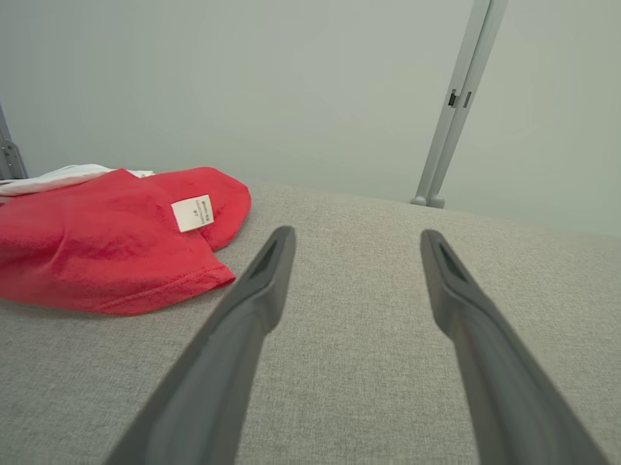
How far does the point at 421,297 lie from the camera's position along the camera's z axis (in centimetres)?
27.3

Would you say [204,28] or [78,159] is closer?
[204,28]

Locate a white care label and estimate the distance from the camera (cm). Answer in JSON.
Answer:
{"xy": [193, 214], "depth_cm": 27.2}

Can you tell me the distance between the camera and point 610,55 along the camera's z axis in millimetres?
559

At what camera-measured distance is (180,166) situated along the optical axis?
0.753m

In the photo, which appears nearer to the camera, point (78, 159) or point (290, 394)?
point (290, 394)

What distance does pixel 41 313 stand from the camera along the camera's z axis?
0.767ft

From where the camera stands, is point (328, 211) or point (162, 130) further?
point (162, 130)

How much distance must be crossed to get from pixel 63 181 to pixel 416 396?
348 mm

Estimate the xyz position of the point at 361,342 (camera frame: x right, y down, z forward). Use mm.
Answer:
(38, 81, 233)

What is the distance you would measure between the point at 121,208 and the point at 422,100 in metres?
0.597

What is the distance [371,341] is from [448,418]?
69 millimetres

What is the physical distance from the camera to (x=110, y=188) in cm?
27.0

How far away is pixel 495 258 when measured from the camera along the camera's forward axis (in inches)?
13.26

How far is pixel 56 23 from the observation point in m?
0.607

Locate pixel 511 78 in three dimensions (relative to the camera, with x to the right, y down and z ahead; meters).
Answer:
(0.420, -0.325, 0.604)

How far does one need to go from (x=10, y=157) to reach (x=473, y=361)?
1.024 m

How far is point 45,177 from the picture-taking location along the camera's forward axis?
1.025ft
